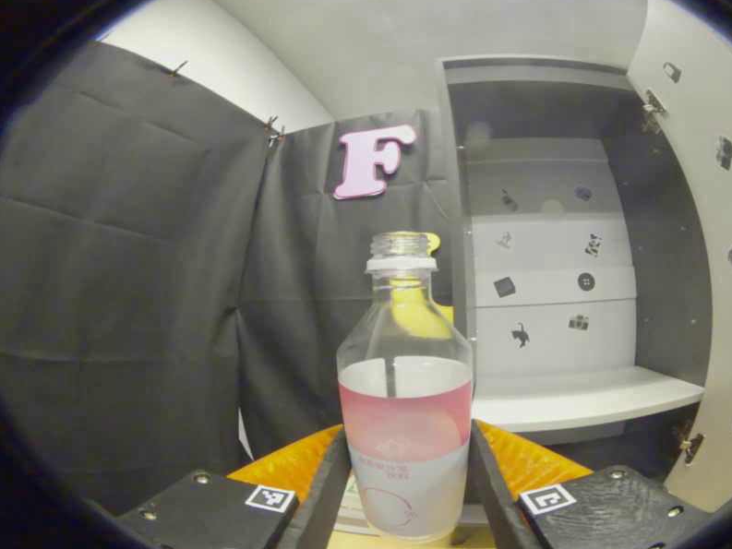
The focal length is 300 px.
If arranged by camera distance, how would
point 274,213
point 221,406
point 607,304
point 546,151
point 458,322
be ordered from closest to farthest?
point 458,322 < point 607,304 < point 546,151 < point 221,406 < point 274,213

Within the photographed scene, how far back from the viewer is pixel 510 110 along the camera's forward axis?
0.45 metres

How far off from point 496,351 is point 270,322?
679mm

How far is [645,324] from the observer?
14.50 inches

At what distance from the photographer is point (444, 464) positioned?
95 mm

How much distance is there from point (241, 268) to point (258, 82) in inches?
55.51

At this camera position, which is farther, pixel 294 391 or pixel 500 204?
pixel 294 391

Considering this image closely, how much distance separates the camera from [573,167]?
1.701 feet

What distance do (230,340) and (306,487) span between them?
937mm

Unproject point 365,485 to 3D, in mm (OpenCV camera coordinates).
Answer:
(-5, 111, 104)

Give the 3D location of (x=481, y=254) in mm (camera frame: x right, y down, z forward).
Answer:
(240, -50, 581)

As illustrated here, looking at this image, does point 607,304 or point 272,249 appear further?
point 272,249

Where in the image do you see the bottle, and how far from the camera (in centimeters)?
[405, 405], 9.6 centimeters

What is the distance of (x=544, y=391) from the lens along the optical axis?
38.4 centimetres

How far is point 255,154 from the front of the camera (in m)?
1.06

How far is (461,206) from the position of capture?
12.36 inches

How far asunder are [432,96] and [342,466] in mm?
2602

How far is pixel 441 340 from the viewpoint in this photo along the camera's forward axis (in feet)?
0.35
